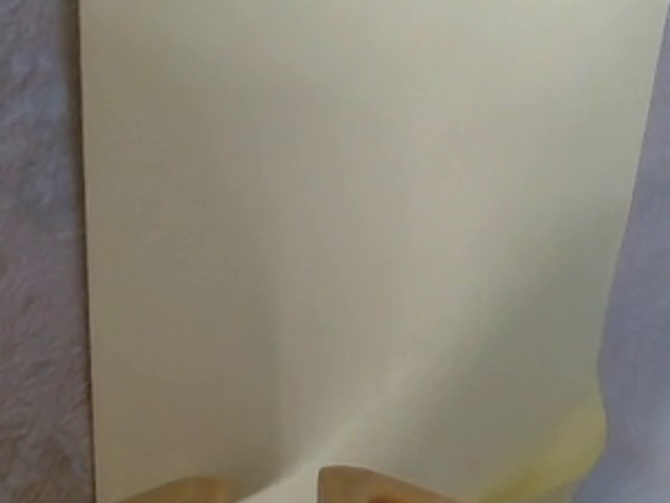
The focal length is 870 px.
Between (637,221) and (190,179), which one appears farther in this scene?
(637,221)

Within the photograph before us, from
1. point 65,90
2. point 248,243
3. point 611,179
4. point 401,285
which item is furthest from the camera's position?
point 611,179

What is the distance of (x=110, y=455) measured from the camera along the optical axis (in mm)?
80

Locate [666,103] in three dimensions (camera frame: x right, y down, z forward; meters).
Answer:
(0.053, -0.024, 0.142)

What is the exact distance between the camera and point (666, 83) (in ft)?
0.456

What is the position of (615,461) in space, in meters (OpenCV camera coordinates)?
(0.056, 0.042, 0.184)

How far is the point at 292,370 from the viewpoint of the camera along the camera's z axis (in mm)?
96

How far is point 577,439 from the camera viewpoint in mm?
164

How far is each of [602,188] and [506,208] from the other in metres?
0.026

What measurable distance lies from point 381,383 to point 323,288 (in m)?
0.021

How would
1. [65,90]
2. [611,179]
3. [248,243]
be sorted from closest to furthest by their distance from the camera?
[65,90] → [248,243] → [611,179]

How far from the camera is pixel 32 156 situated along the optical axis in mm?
64

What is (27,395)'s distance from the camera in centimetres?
7.1

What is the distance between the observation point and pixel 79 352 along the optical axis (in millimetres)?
74

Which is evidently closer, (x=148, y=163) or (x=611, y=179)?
(x=148, y=163)

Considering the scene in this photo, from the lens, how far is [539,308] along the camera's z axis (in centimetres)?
13.4

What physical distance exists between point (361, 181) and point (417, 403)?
0.038 m

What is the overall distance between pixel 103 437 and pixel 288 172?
1.19 inches

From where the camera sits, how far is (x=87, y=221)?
69 mm

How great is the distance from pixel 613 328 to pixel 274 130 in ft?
0.319

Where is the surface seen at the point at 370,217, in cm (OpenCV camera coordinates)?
(0.4, -0.4, 9.6)

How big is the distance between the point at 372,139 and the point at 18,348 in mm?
42

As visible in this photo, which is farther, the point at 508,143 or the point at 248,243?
the point at 508,143
